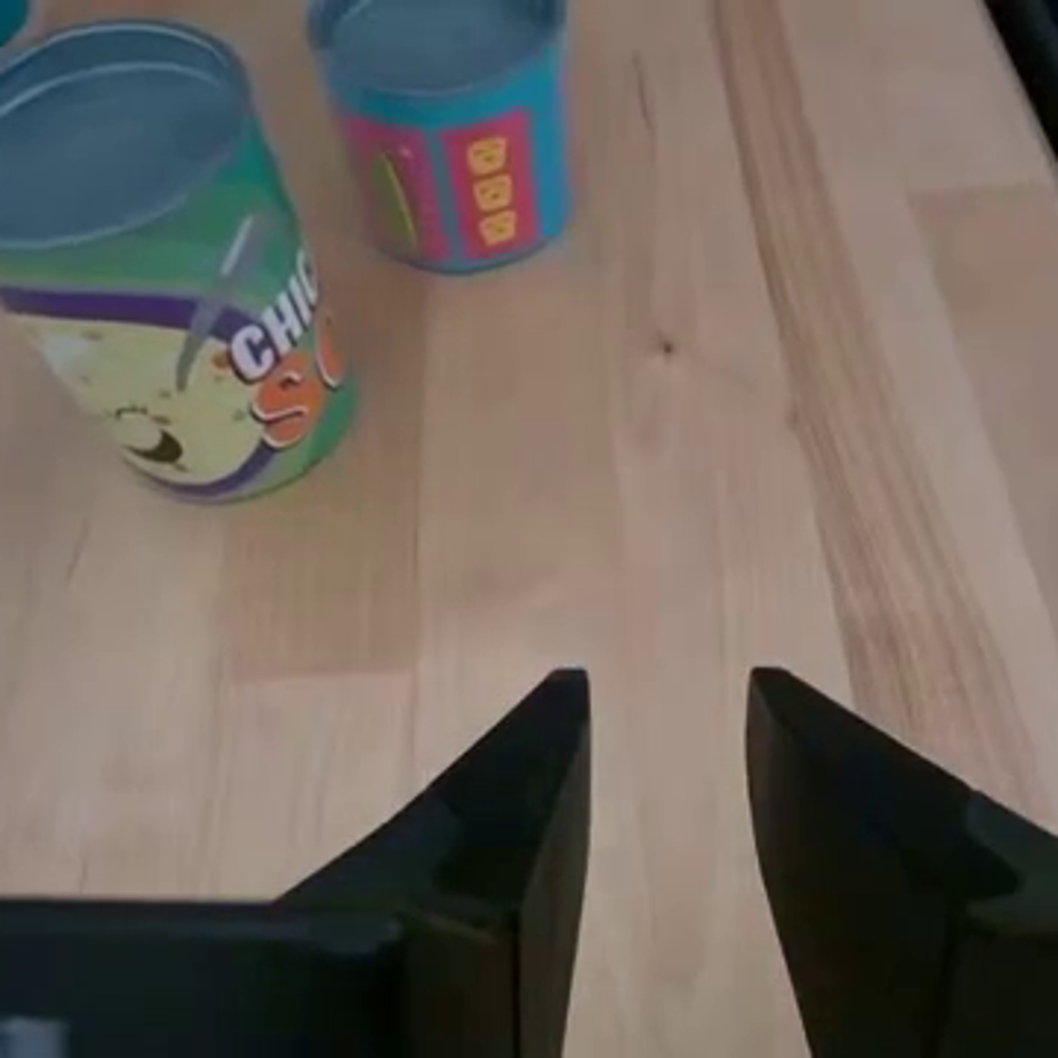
Held up as a printed transparency and seen from its reverse side, which side of the pink panel at <495, 189> would the green-labelled soup can at <154, 263> be on, left or right? -> right
From the camera's viewpoint, should the green-labelled soup can at <154, 263> be moved left or right to close the sideways gap to the pink panel at <495, 189>? -> right
